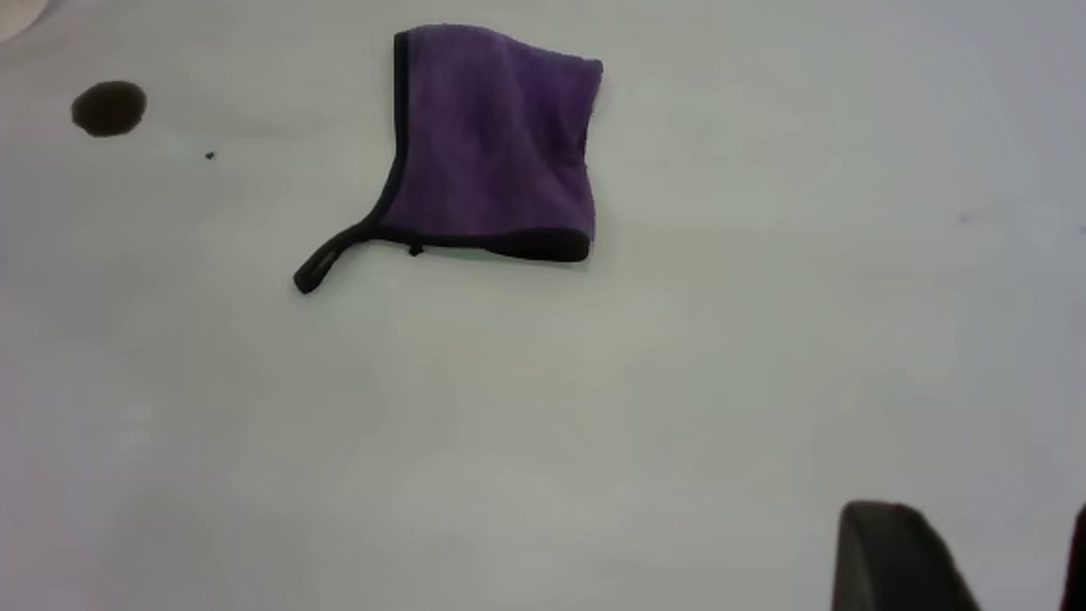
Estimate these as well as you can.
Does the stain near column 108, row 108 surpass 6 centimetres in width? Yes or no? no
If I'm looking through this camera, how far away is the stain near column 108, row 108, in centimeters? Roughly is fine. 59 centimetres
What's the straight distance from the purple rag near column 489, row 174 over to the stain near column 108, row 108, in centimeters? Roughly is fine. 20 centimetres
